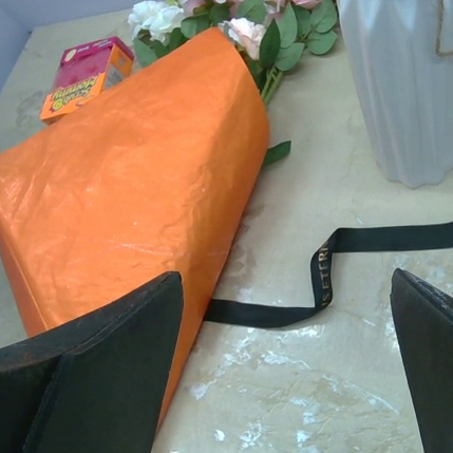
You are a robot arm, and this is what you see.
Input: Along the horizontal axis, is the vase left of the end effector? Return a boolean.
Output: False
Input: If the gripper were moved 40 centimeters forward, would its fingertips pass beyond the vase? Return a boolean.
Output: True
